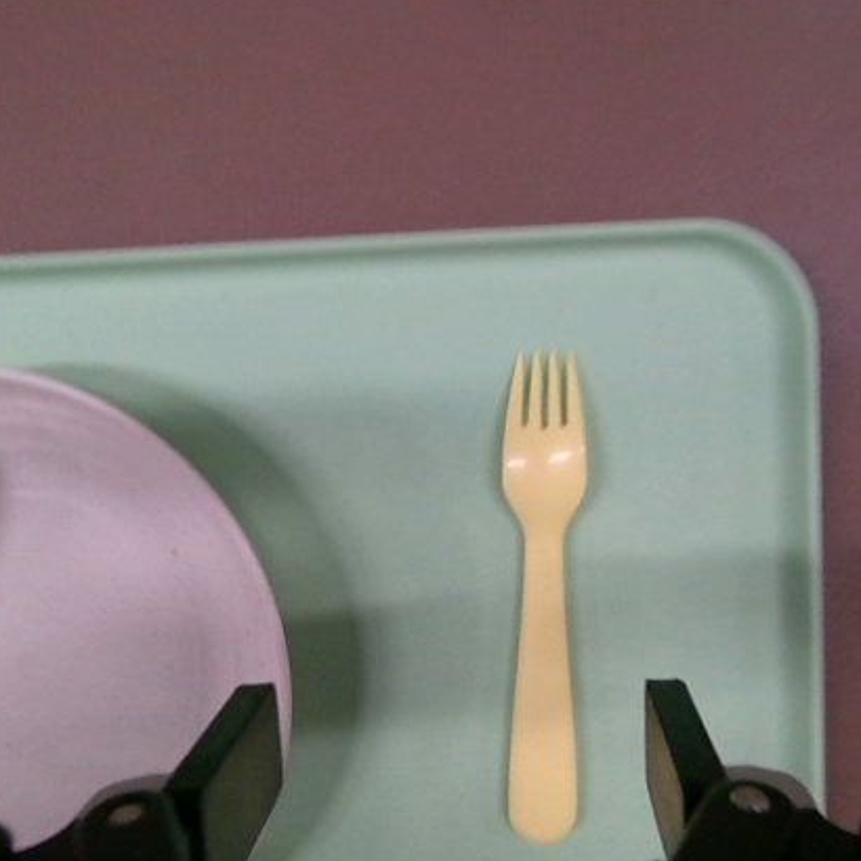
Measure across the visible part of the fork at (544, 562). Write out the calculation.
Actual size ~ 15.7 cm
Endpoints: (544, 364), (544, 843)
Size in pixels = 843 - 364 = 479 px
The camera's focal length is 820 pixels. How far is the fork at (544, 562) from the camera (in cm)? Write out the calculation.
Distance = focal length * actual size / size in pixels = 820 * 15.7 / 479 = 26.9 cm
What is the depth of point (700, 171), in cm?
25.7
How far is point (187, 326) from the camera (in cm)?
26.4
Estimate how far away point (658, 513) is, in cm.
26.0
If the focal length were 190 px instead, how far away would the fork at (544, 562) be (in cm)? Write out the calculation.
Distance = focal length * actual size / size in pixels = 190 * 15.7 / 479 = 6.2 cm
